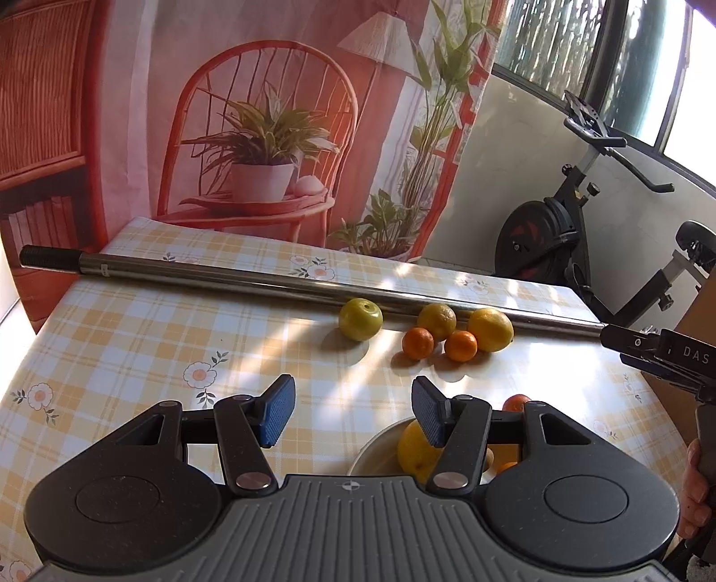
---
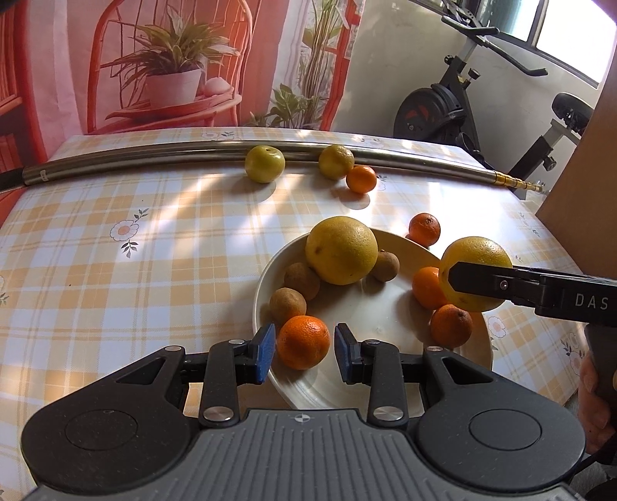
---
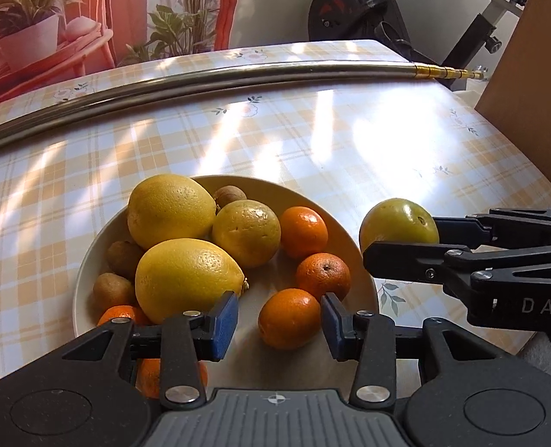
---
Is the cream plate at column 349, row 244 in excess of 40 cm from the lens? no
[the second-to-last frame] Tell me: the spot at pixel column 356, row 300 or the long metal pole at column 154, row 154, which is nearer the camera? the spot at pixel column 356, row 300
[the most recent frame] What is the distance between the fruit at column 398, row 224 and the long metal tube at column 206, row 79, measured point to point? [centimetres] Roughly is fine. about 30 cm
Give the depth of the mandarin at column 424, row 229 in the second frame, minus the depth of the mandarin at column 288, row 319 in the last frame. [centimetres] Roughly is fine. 13 cm
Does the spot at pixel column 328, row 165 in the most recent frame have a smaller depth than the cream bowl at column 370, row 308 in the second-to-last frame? no
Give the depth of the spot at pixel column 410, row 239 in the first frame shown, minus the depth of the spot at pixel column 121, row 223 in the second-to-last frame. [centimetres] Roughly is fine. 82 cm
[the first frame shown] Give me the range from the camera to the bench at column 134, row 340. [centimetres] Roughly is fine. about 28 cm
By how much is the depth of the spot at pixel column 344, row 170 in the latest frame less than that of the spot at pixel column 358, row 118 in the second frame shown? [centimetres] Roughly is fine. 114 cm
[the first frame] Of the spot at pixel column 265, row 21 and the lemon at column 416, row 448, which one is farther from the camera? the spot at pixel column 265, row 21
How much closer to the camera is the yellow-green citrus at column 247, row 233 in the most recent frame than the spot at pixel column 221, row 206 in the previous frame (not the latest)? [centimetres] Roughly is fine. 10 cm
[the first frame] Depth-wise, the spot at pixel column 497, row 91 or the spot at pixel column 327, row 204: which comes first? the spot at pixel column 327, row 204
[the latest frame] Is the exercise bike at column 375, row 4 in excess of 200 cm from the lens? no
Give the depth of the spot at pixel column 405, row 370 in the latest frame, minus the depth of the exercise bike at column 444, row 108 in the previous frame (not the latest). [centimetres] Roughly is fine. -86 cm
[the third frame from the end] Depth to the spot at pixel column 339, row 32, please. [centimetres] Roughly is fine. about 49 cm
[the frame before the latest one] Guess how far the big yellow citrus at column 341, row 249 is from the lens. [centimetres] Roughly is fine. about 21 cm
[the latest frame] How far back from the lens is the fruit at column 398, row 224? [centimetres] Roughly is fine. about 16 cm
